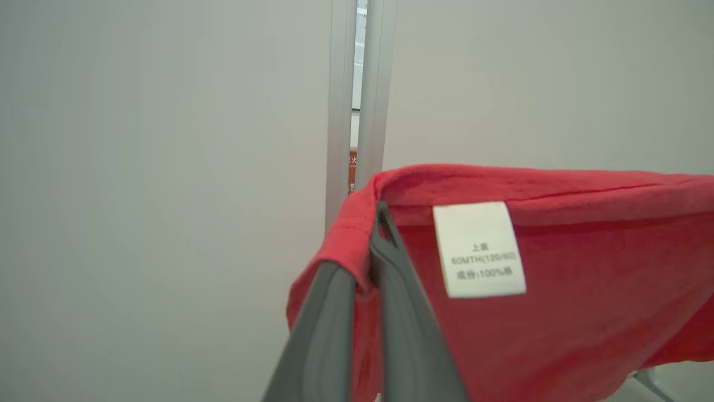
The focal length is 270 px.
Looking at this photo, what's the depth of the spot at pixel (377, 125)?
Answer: 39.0 centimeters
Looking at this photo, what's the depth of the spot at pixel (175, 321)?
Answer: 37.5 centimeters
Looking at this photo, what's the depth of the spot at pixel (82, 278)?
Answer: 33.2 centimeters
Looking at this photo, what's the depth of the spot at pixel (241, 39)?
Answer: 31.8 centimeters
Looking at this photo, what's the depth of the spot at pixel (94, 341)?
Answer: 35.3 centimeters
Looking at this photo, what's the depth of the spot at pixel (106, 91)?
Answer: 29.5 centimeters
